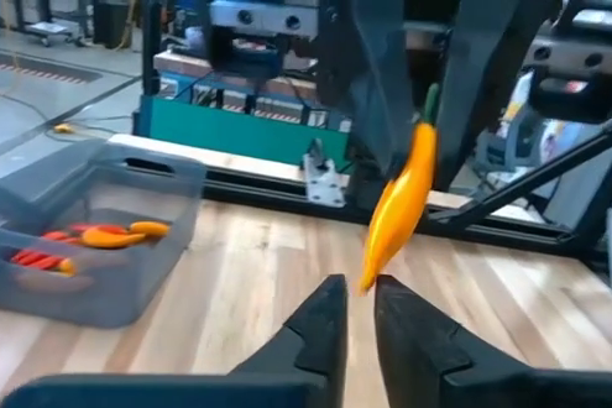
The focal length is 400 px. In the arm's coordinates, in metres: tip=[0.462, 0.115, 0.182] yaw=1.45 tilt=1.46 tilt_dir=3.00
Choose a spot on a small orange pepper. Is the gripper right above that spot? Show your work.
Small orange pepper: pixel (397, 203)
Going straight down, the gripper lands at: (364, 295)
Error right in the picture ~ 0.004 m
Error up in the picture ~ 0.010 m
Picture right, in the arm's axes = (cos(yaw), sin(yaw)) = (cos(1.45), sin(1.45)) = (0.121, 0.993)
Picture up, in the arm's axes = (-sin(yaw), cos(yaw)) = (-0.993, 0.121)
Move = error right * picture right + error up * picture up = 0.004 * (0.121, 0.993) + 0.010 * (-0.993, 0.121) = (-0.009, 0.005) m
Target = tip + move = (0.462, 0.115) + (-0.009, 0.005) = (0.453, 0.120) m
Length of the move = sqrt((-0.009)**2 + 0.005**2) = 0.010 m
Lined up (within 0.02 m)? 0.010 < 0.02, so yes
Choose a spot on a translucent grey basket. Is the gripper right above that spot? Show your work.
Translucent grey basket: pixel (115, 267)
Going straight down, the gripper lands at: (364, 295)
Error right in the picture ~ -0.151 m
Error up in the picture ~ 0.166 m
Picture right, in the arm's axes = (cos(yaw), sin(yaw)) = (cos(1.45), sin(1.45)) = (0.121, 0.993)
Picture up, in the arm's axes = (-sin(yaw), cos(yaw)) = (-0.993, 0.121)
Move = error right * picture right + error up * picture up = -0.151 * (0.121, 0.993) + 0.166 * (-0.993, 0.121) = (-0.183, -0.130) m
Target = tip + move = (0.462, 0.115) + (-0.183, -0.130) = (0.279, -0.015) m
Length of the move = sqrt((-0.183)**2 + (-0.130)**2) = 0.224 m
Lined up (within 0.02 m)? 0.224 >= 0.02, so no
